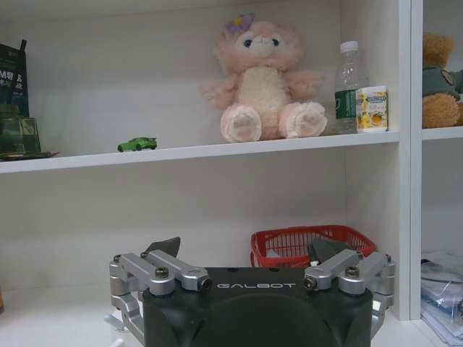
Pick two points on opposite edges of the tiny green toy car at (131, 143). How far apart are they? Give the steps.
True span ≈ 7.7 cm
Opposite edges: (117, 145), (156, 142)
Apparent span = √((156 − 117)² + (145 − 142)²) = 39 px
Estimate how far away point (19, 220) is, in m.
0.74
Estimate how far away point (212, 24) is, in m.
0.67
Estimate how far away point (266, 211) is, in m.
0.73
